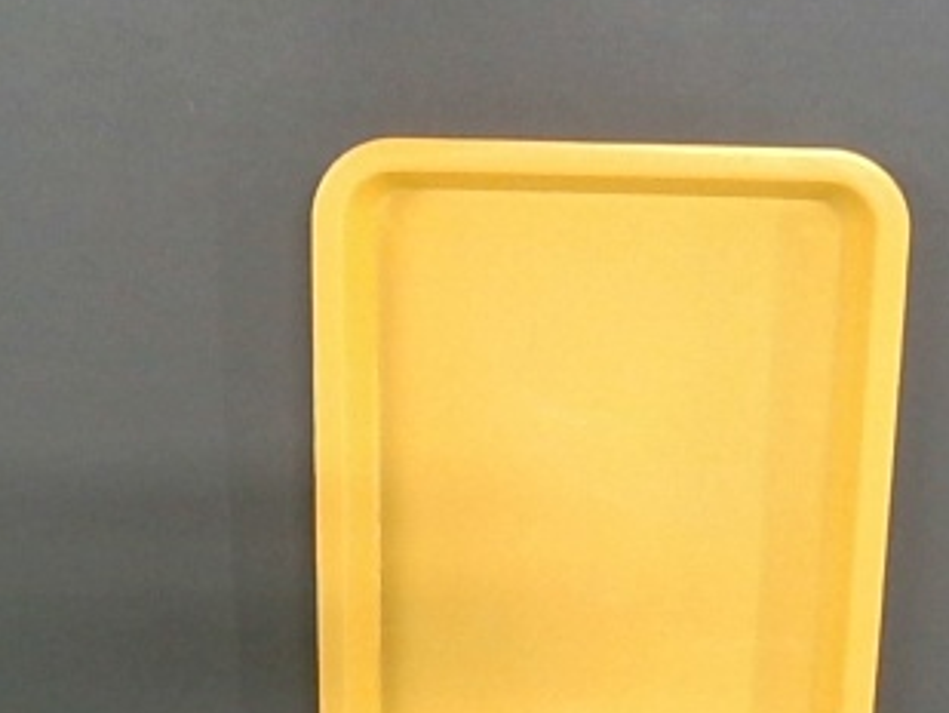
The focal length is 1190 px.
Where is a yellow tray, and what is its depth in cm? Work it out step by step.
Location: (609, 361)
Endpoints: (317, 482), (888, 496)
Apparent span = √((888 − 317)² + (496 − 482)²) = 571 px
Actual span ≈ 26.2 cm
Distance = focal length × actual span / apparent span = 1190 × 26.2 / 571 = 54.6 cm
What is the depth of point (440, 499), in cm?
57.7
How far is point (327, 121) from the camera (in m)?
0.55
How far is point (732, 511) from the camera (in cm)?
57.2
